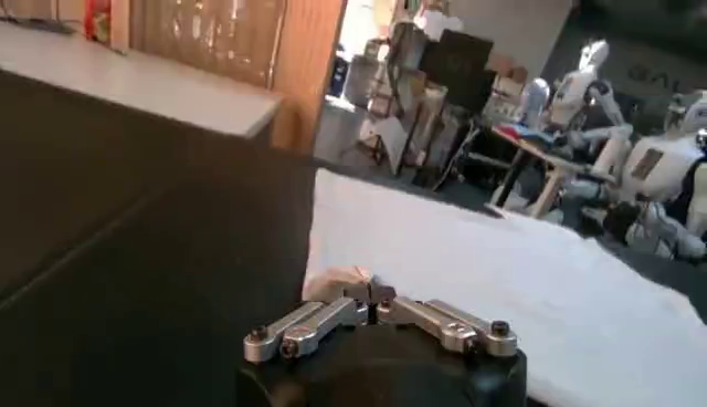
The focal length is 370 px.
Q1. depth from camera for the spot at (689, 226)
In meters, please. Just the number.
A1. 1.71

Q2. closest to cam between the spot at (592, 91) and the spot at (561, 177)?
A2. spot at (561, 177)

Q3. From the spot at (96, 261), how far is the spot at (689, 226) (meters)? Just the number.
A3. 2.28

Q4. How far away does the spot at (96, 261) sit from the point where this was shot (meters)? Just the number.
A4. 0.32

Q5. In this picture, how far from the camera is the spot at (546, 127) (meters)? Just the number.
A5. 3.01

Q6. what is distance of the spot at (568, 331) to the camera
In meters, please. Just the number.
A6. 0.43

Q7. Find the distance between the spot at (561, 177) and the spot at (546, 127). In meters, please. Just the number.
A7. 1.38

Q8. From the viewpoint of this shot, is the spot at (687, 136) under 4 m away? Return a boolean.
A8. true

